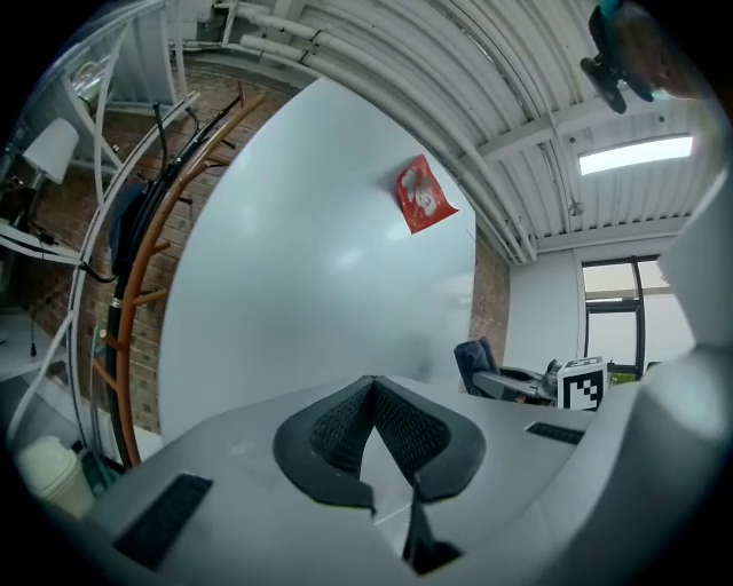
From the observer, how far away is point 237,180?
5.45 inches

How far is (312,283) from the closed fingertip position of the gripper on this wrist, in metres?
0.120

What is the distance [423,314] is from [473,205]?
180.6cm

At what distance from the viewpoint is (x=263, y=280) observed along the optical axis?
0.156 meters

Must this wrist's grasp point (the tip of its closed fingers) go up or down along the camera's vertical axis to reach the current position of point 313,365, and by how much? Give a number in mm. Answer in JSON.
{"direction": "down", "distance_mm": 27}

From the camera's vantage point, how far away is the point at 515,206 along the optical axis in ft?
5.468

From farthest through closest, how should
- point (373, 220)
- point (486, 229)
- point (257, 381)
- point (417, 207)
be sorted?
point (486, 229) → point (417, 207) → point (373, 220) → point (257, 381)

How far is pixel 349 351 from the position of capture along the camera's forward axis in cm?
20.4

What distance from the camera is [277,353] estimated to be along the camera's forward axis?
0.524ft

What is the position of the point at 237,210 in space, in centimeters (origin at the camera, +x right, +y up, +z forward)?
(-13.4, 8.4, 14.1)

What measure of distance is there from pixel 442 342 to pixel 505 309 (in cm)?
264.7

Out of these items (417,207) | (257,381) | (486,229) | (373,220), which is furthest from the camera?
(486,229)

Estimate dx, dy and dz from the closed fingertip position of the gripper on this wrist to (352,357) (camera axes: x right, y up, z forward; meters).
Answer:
(-0.030, -0.026, 0.095)

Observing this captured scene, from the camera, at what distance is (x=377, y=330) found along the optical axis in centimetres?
22.7

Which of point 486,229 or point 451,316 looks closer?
point 451,316

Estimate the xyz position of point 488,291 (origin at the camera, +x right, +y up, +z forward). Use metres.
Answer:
(1.394, 0.019, 1.829)

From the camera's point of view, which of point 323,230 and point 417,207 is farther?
point 417,207

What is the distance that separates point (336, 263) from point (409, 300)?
0.126 m

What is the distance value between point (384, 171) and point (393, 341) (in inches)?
10.46

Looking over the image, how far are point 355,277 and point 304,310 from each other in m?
0.073

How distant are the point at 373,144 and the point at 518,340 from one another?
298.7cm

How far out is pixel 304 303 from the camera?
17.7 centimetres

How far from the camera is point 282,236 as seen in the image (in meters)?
0.166

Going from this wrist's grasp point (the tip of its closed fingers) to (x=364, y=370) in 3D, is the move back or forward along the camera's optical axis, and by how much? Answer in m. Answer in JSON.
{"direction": "forward", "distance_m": 0.104}

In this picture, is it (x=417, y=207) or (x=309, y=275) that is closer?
(x=309, y=275)

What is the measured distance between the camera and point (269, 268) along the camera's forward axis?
0.159 meters

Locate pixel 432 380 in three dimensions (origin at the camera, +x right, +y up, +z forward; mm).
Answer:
(114, -163, 292)
